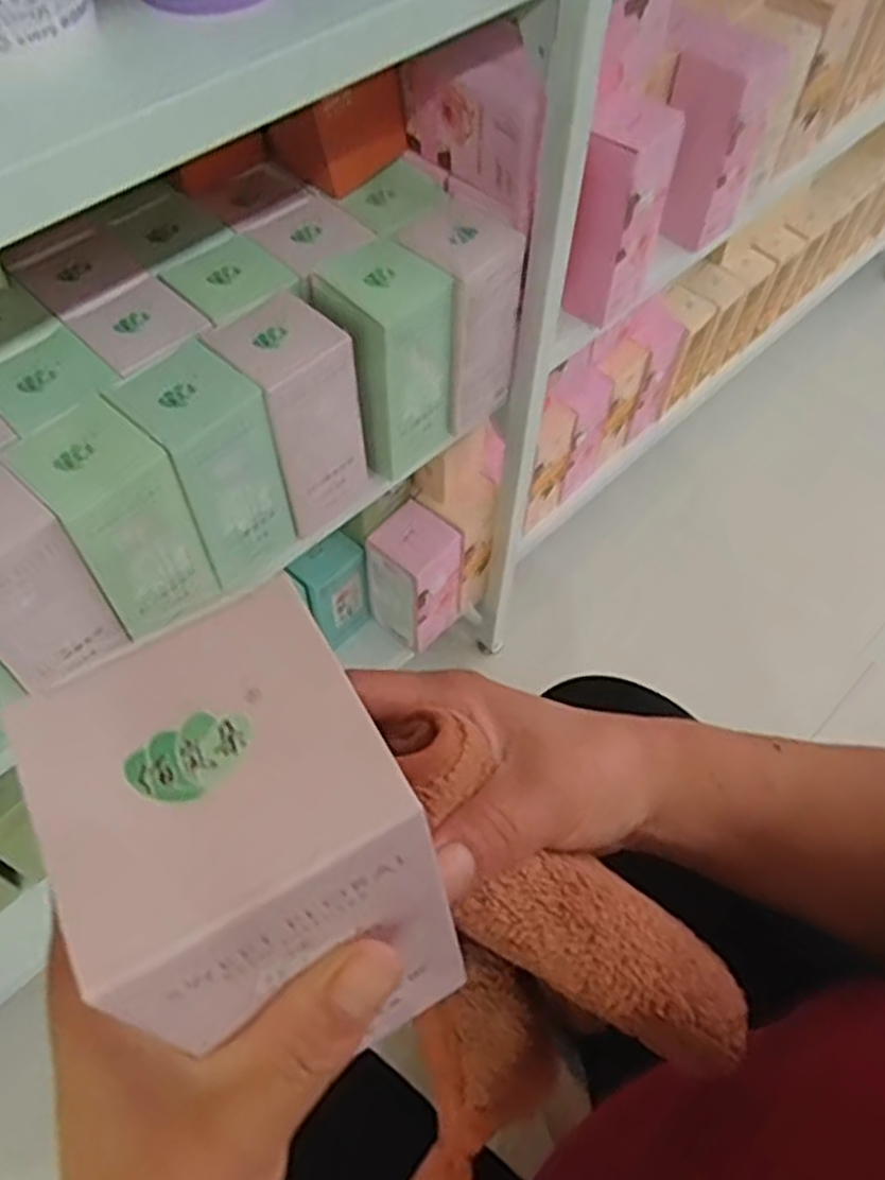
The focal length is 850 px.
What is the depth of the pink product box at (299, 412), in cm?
54.9
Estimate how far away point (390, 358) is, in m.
0.540
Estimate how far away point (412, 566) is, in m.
0.792
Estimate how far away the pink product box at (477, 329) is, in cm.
60.1
